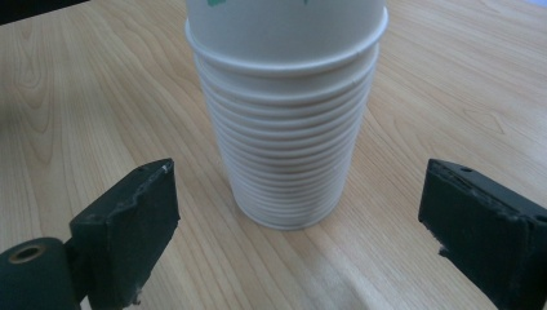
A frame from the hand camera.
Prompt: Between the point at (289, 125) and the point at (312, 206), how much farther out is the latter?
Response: roughly 5.1 cm

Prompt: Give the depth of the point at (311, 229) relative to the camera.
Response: roughly 16.4 cm

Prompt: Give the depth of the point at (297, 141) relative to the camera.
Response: roughly 10.6 cm

